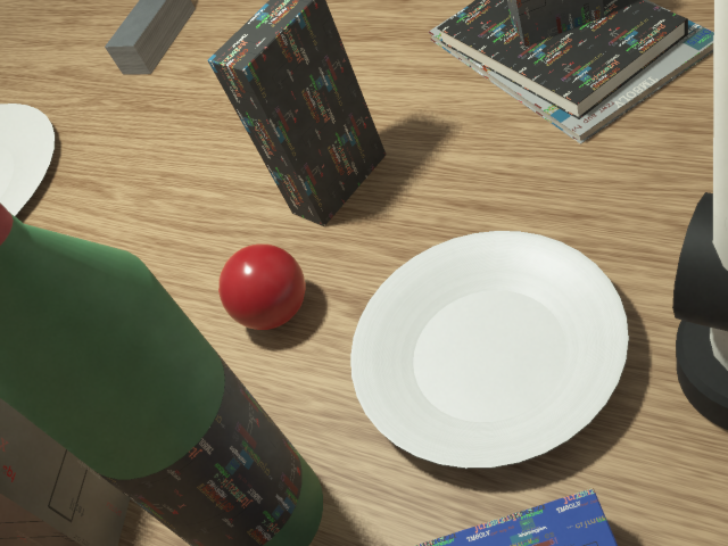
### how far away is the book @ <569, 55> from the block @ <148, 34>
Answer in m.
0.484

### How far away does pixel <282, 151> sit from the point where this was shot, in m?
0.637

### am i right that the block @ <148, 34> is further from camera than the ball @ <262, 287>
Yes

### Determine the distance from the ball @ <262, 287> to the box @ <300, 105>. Answer in m.
0.145

### Camera distance of the book @ <569, 55>, in m?
0.700

